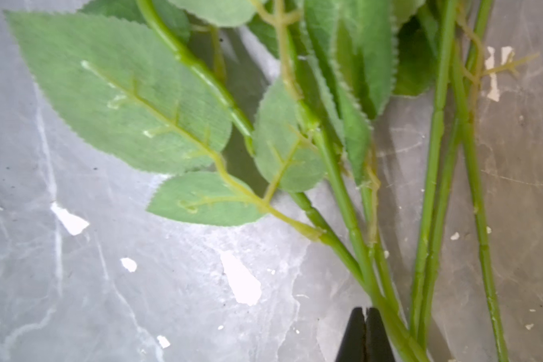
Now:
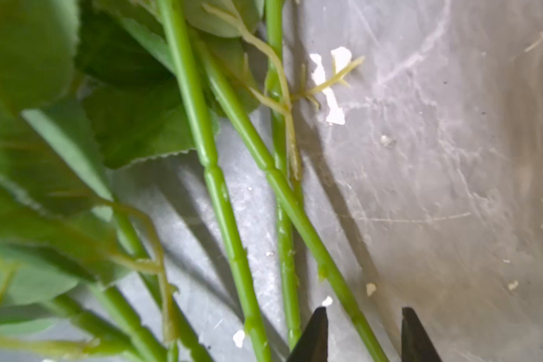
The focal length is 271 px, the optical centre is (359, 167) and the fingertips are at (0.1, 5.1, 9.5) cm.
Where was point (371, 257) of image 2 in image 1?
[493, 206]
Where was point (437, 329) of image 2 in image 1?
[525, 271]
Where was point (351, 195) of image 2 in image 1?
[491, 155]
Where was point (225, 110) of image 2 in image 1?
[451, 71]
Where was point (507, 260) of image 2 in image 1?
out of view
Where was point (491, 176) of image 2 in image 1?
out of view
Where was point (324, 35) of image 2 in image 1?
[499, 35]
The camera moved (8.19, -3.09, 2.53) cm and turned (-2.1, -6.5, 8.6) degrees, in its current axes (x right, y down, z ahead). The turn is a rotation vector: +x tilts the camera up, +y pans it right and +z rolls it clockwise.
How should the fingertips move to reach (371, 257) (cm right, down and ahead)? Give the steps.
In image 1: (493, 206)
Lens distortion: small
With the camera's turn undone = (493, 206) rotated by (2.1, 6.5, -8.6) degrees = (537, 174)
Disparity in x = 537 − 371 = 166 px
Pixels from centre = 537 − 359 = 178 px
Depth = (focal length × move right − pixels from centre × move ahead) / disparity = (271 × 8.19 − 178 × 2.53) / 166 = (2219.49 − 450.34) / 166 = 1769.15 / 166 = 10.7 cm
Right of the camera ≈ 0.5 cm
Down from the camera ≈ 3.3 cm
Offset = (right, down, depth) − fingertips = (0.5, 3.3, 10.7) − (0.1, 5.1, 9.5) = (0.4, -1.8, 1.2) cm
Between the fingers? no
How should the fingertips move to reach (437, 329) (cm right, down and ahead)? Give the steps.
In image 1: (525, 271)
Lens distortion: small
With the camera's turn undone = (525, 271) rotated by (2.1, 6.5, -8.6) degrees = (583, 238)
Disparity in x = 583 − 437 = 146 px
Pixels from centre = 583 − 359 = 224 px
Depth = (focal length × move right − pixels from centre × move ahead) / disparity = (271 × 8.19 − 224 × 2.53) / 146 = (2219.49 − 566.72) / 146 = 1652.77 / 146 = 11.3 cm
Right of the camera ≈ 3.2 cm
Down from the camera ≈ 6.3 cm
Offset = (right, down, depth) − fingertips = (3.2, 6.3, 11.3) − (0.1, 5.1, 9.5) = (3.1, 1.2, 1.8) cm
Between the fingers? no
